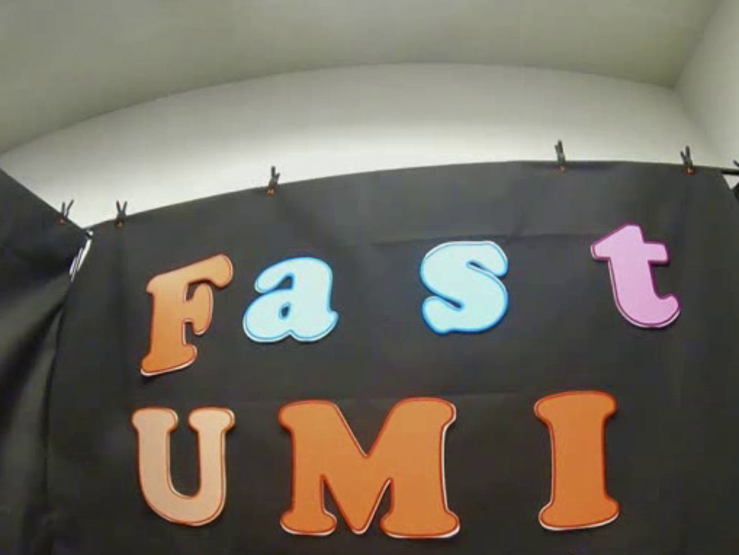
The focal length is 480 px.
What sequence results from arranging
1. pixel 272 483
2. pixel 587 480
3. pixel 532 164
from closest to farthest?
pixel 587 480 → pixel 272 483 → pixel 532 164

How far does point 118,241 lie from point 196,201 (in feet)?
1.07

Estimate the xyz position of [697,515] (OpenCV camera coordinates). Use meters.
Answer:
(0.619, 0.492, 0.634)

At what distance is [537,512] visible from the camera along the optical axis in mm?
731

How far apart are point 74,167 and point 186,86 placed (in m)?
0.81

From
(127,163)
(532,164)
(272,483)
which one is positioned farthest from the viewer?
(127,163)

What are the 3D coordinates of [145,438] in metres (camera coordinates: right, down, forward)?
(-0.566, 0.415, 1.020)

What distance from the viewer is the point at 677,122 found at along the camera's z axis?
1943 mm

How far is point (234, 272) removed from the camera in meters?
1.24

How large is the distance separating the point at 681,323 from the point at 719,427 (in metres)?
0.28

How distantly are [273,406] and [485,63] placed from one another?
2.22m

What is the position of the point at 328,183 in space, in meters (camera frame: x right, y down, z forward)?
(-0.121, -0.311, 1.347)

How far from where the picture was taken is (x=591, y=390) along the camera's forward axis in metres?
0.84

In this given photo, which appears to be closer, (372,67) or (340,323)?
(340,323)

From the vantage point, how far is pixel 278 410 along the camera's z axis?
97.5 centimetres

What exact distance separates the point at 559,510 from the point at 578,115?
1.99 metres

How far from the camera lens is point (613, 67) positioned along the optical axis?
211.8 centimetres

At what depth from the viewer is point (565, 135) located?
191.7cm

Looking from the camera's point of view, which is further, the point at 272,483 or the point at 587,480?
the point at 272,483

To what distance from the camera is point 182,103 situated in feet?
7.98

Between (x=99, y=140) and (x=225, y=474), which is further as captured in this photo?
(x=99, y=140)

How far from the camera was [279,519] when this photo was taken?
83.7cm

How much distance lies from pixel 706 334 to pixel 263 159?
1824mm
